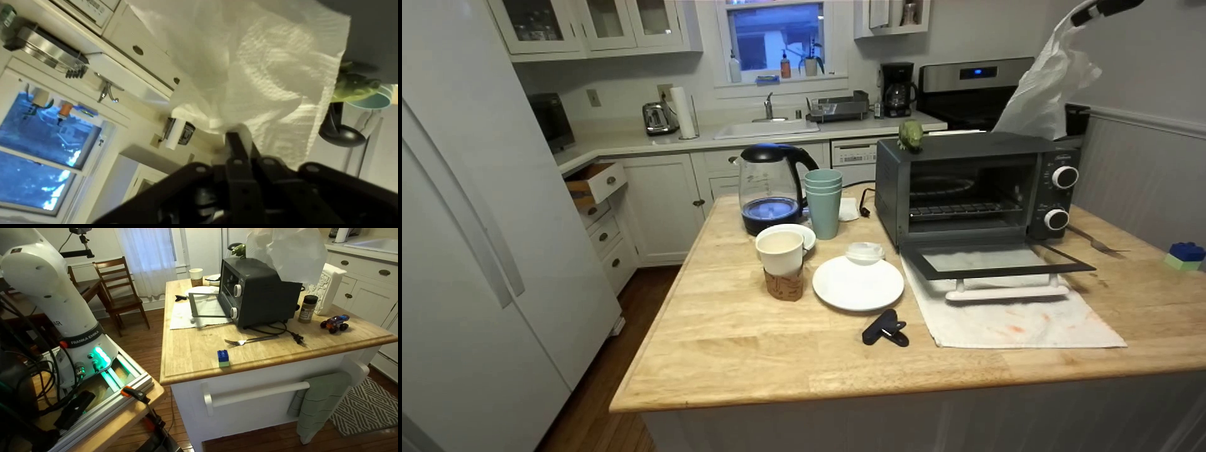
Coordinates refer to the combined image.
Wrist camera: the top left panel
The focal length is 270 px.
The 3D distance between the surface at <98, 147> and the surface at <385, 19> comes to 7.5 feet.
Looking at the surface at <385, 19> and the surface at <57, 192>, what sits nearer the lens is the surface at <385, 19>.
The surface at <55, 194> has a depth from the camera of 7.5 feet.
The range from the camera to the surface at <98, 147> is 7.4 feet.
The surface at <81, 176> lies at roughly 7.7 feet from the camera.
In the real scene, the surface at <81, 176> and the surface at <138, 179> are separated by 1.8 feet, point to point.
